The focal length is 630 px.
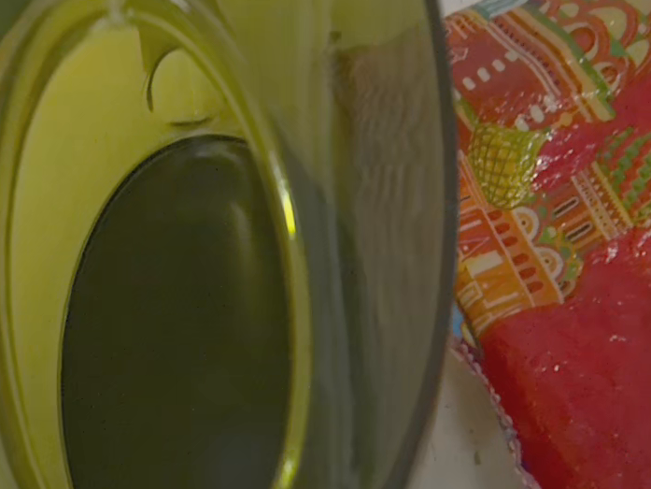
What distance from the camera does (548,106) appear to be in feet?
0.639

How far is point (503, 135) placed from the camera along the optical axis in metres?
0.195

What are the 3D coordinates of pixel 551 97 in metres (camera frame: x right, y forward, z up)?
(0.054, 0.195, 0.032)

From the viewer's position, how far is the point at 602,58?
0.197 metres

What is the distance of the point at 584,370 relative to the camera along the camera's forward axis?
0.557 feet

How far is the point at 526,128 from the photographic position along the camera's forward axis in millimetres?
194

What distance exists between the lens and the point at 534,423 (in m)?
0.170

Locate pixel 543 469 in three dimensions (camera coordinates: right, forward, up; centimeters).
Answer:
(5.2, 16.8, -5.2)

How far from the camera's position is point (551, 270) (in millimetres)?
180

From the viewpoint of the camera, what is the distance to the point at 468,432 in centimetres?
19.5

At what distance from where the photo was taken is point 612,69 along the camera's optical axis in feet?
0.641
